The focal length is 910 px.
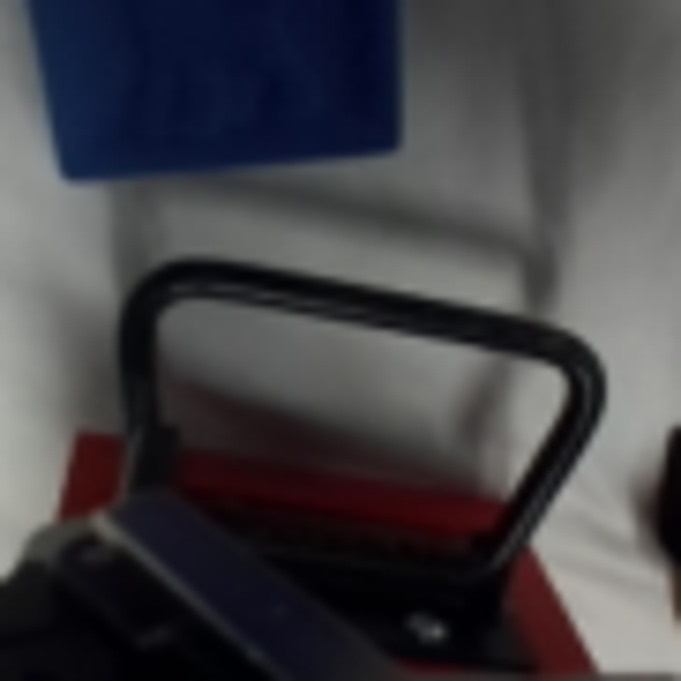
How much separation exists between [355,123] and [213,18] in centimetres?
2.7

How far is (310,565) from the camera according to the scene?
180 mm

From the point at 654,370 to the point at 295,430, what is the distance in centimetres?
9.1

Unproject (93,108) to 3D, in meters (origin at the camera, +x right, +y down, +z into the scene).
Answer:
(-0.037, -0.035, 0.133)

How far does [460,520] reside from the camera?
0.750ft

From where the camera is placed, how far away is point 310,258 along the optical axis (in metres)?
0.208

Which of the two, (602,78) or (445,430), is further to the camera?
(445,430)

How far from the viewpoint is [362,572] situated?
0.184 metres

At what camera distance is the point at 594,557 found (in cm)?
26.4

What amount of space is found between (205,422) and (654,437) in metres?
0.117

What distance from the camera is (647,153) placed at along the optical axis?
0.207m

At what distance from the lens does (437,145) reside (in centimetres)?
19.9

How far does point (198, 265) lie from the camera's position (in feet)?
0.603

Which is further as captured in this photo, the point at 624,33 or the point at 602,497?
the point at 602,497

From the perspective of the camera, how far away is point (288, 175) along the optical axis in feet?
0.648

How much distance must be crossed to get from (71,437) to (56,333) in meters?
0.030

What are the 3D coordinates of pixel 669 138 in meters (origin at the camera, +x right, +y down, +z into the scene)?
(0.071, -0.044, 0.206)

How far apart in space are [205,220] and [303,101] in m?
0.068

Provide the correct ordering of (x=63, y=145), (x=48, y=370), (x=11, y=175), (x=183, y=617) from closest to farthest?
(x=183, y=617)
(x=63, y=145)
(x=11, y=175)
(x=48, y=370)

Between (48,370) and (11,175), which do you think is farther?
(48,370)

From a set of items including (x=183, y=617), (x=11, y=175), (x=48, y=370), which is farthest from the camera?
(x=48, y=370)

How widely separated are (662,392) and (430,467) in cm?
6.1

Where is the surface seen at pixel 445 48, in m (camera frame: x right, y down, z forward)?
(0.021, -0.060, 0.189)
